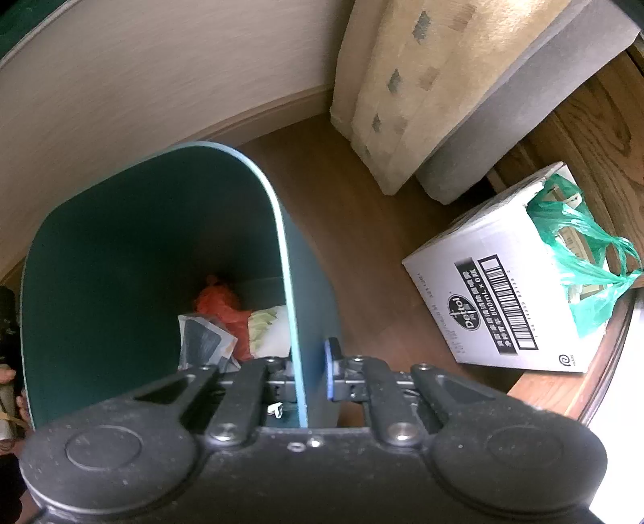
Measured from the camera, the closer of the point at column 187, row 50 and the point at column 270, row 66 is the point at column 187, row 50.
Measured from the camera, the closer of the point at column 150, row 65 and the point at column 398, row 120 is the point at column 150, row 65.
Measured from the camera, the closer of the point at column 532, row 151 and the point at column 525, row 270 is the point at column 525, row 270.
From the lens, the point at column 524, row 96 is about 20.2 centimetres away.
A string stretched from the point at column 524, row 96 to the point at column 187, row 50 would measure 32.0 centimetres.
